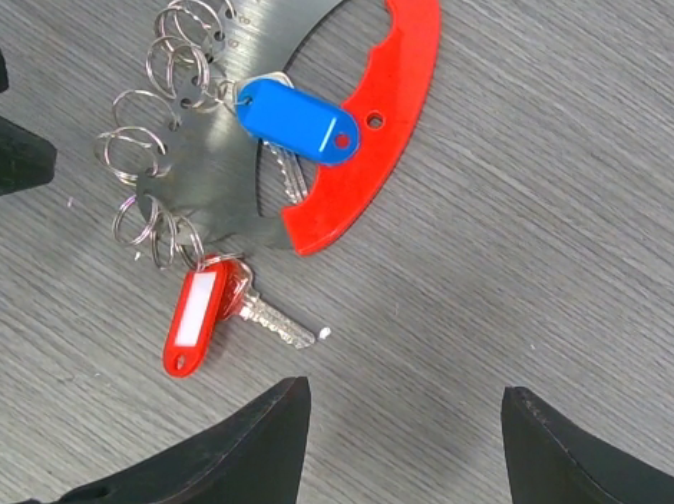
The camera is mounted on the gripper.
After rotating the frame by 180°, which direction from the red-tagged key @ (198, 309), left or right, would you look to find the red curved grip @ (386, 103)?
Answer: left
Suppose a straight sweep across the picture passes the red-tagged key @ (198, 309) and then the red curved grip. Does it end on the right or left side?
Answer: right
